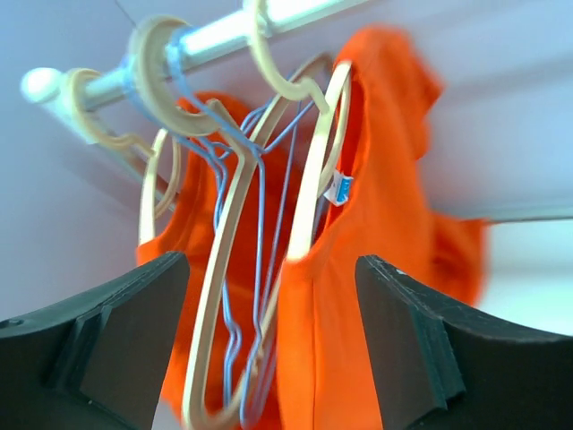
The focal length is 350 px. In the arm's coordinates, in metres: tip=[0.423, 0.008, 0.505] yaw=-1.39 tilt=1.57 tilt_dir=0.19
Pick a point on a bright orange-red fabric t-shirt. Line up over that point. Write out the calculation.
Bright orange-red fabric t-shirt: pixel (387, 219)
Spot straight below the gripper: (329, 333)
Gap right in the picture ≈ 0.046 m
Gap up in the picture ≈ 0.118 m
Picture right, in the arm's axes = (cos(yaw), sin(yaw)) = (cos(-1.39), sin(-1.39)) = (0.180, -0.984)
Picture up, in the arm's axes = (-sin(yaw), cos(yaw)) = (0.984, 0.180)
Move = gap right * picture right + gap up * picture up = 0.046 * (0.180, -0.984) + 0.118 * (0.984, 0.180) = (0.124, -0.024) m
Target = tip + move = (0.423, 0.008) + (0.124, -0.024) = (0.547, -0.016) m
Distance to move = sqrt(0.124^2 + (-0.024)^2) = 0.126 m
Already lined up (within 0.02 m)? 0.126 >= 0.02, so no
